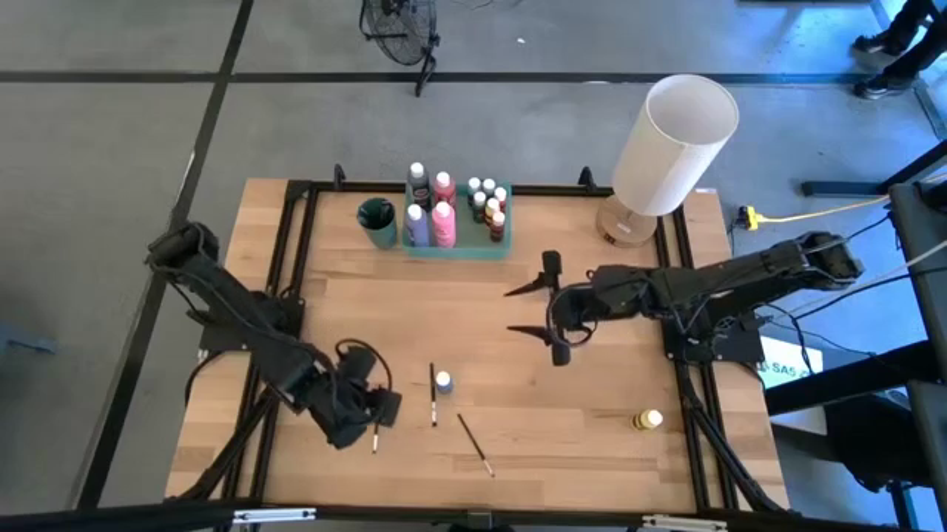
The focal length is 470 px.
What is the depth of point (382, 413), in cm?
75.6
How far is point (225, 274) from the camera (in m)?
0.783
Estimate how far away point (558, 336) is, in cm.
78.1
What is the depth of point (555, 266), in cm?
76.7
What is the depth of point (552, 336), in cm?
77.9
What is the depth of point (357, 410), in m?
0.676
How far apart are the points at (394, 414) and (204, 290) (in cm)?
33.6
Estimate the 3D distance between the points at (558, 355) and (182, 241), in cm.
59.2
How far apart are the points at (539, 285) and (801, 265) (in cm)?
37.2
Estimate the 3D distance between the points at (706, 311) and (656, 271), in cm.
22.9
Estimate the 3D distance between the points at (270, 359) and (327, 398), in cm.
9.6
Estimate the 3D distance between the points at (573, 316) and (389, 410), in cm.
32.6
